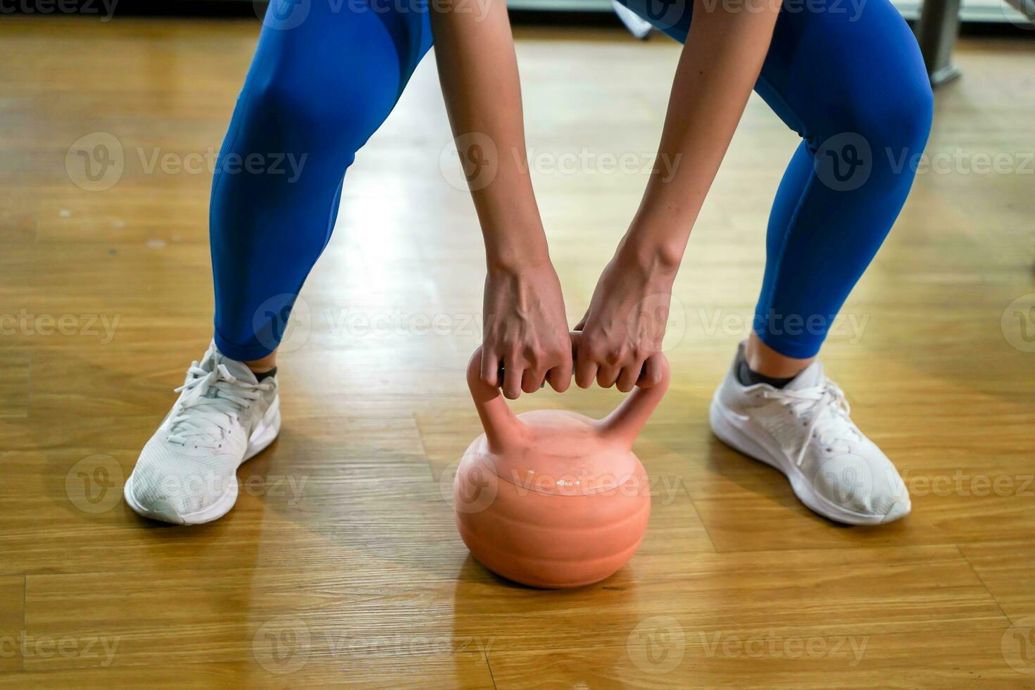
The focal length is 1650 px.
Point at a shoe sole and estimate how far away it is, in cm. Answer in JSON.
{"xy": [788, 472], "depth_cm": 168.7}
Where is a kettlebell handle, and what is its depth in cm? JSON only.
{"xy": [607, 427], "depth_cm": 149.6}
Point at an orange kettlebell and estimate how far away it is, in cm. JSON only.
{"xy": [553, 488], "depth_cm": 146.3}
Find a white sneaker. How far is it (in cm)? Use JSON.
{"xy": [812, 446], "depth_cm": 167.0}
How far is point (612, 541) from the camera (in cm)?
148.1
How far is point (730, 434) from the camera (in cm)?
172.7
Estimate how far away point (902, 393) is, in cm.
183.9
